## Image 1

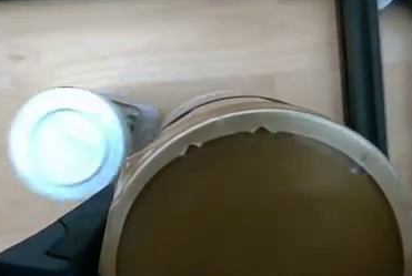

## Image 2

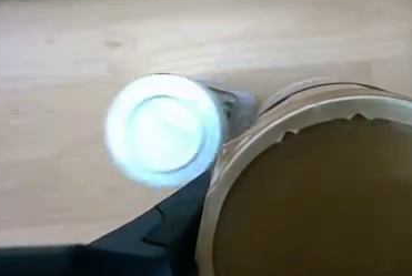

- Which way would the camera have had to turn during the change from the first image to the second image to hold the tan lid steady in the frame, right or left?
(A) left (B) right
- (B)
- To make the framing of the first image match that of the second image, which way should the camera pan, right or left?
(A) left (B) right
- (A)
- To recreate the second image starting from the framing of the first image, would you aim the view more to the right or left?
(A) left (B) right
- (A)
